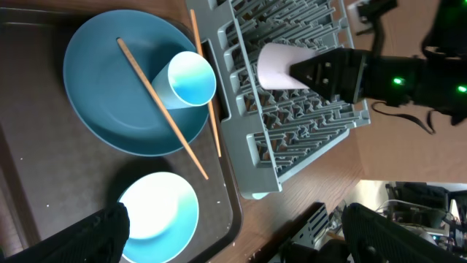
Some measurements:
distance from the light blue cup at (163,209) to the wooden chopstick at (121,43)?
10 inches

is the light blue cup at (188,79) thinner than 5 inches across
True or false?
true

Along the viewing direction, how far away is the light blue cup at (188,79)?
14 inches

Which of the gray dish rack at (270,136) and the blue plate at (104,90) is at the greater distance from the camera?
the gray dish rack

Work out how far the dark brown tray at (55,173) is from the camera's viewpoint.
11 inches

